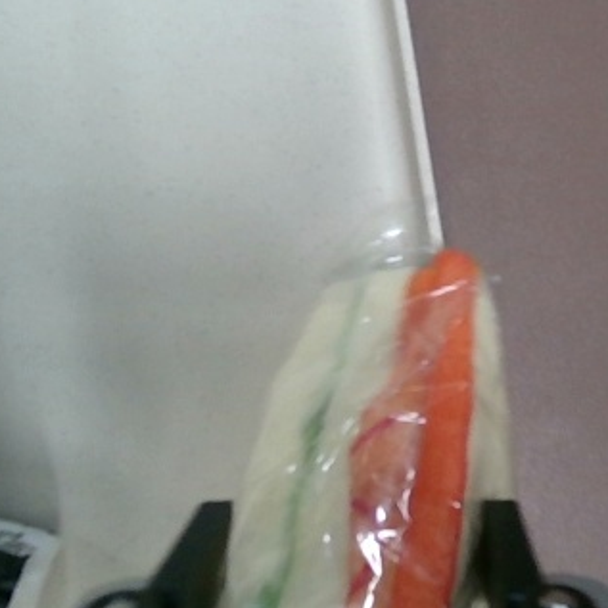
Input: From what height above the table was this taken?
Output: 20.5 cm
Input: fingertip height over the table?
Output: 4.6 cm
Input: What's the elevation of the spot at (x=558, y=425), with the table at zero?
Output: 0.0 cm
